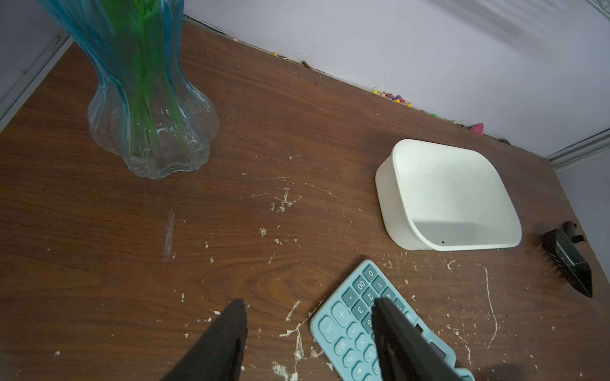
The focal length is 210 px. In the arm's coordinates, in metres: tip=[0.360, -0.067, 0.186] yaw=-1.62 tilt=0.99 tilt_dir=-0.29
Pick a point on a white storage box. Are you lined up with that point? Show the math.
White storage box: at (448, 209)
Where the gripper would land if it went straight down: (253, 308)
Error right in the image ~ 0.331 m
Error up in the image ~ 0.150 m
Image right, in the arm's axes = (cos(yaw), sin(yaw)) = (cos(-1.62), sin(-1.62)) = (-0.049, -0.999)
Image up, in the arm's axes = (-sin(yaw), cos(yaw)) = (0.999, -0.049)
Move = error right * image right + error up * image up = 0.331 * (-0.049, -0.999) + 0.150 * (0.999, -0.049) = (0.134, -0.338) m
New position = tip + move = (0.360, -0.067) + (0.134, -0.338) = (0.494, -0.405) m
Distance to move = sqrt(0.134**2 + (-0.338)**2) = 0.364 m
Lined up (within 0.02 m)? 0.364 >= 0.02, so no
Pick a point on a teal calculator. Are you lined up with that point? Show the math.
Teal calculator: at (342, 322)
Where the gripper would land if it went straight down: (253, 308)
Error right in the image ~ 0.099 m
Error up in the image ~ -0.013 m
Image right, in the arm's axes = (cos(yaw), sin(yaw)) = (cos(-1.62), sin(-1.62)) = (-0.049, -0.999)
Image up, in the arm's axes = (-sin(yaw), cos(yaw)) = (0.999, -0.049)
Move = error right * image right + error up * image up = 0.099 * (-0.049, -0.999) + (-0.013) * (0.999, -0.049) = (-0.018, -0.098) m
New position = tip + move = (0.360, -0.067) + (-0.018, -0.098) = (0.342, -0.165) m
Distance to move = sqrt((-0.018)**2 + (-0.098)**2) = 0.100 m
Lined up (within 0.02 m)? 0.100 >= 0.02, so no
